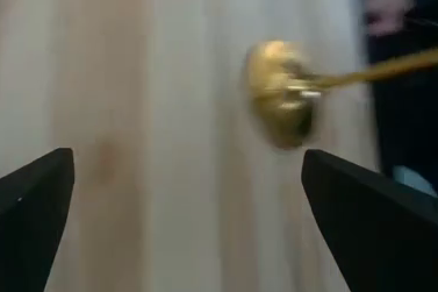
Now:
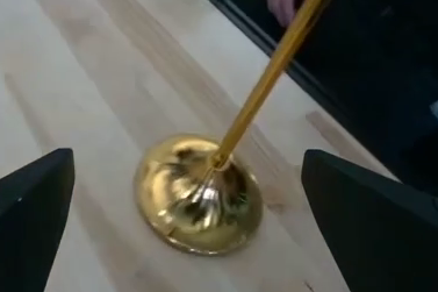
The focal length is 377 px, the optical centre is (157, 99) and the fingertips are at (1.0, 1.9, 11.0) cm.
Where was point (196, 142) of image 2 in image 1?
[301, 61]
